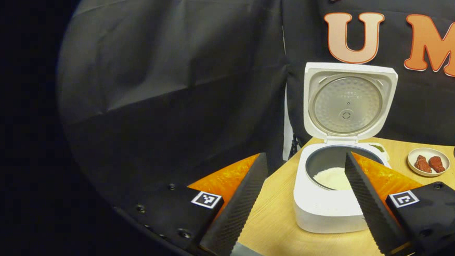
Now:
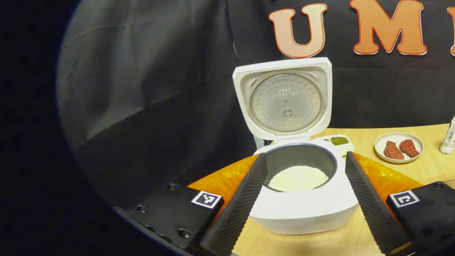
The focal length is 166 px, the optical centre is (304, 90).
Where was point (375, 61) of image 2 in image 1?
[421, 78]
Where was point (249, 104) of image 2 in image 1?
[312, 101]
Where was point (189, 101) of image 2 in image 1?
[232, 88]
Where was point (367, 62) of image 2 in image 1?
[413, 78]
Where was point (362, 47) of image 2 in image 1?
[412, 62]
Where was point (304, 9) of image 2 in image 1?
[361, 16]
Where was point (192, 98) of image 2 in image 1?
[236, 85]
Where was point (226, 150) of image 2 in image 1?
[256, 142]
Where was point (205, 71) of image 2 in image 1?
[254, 60]
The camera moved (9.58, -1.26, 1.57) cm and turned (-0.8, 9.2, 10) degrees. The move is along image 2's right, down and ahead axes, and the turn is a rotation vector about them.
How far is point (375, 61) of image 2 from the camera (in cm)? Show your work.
Same point in image 1: (421, 78)
Lens distortion: too large to triangulate
Depth: about 69.8 cm
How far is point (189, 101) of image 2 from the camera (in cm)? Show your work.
Same point in image 1: (232, 88)
Lens distortion: too large to triangulate
Depth: about 63.5 cm
